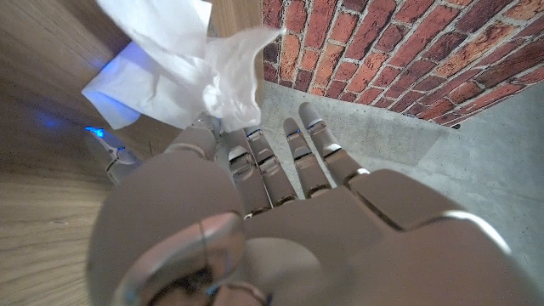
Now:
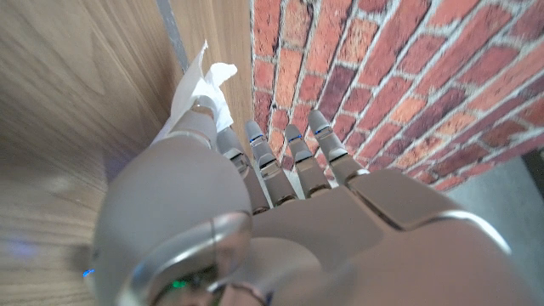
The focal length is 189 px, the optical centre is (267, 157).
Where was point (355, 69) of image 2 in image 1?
out of view
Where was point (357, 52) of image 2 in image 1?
out of view
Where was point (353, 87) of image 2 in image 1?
out of view
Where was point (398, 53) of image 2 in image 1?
out of view
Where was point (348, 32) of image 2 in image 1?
out of view
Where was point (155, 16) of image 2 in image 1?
out of view
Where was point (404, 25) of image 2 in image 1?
out of view
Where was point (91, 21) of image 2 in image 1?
out of view
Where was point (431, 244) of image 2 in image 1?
on the gripper
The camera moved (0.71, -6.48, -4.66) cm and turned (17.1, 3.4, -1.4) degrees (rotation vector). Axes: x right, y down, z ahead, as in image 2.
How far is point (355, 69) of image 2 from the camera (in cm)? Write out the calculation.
Match in image 1: out of view, so can't triangulate
Estimated depth ≈ 46.1 cm
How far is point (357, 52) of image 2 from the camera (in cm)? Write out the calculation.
Match in image 1: out of view, so can't triangulate
Estimated depth ≈ 42.9 cm
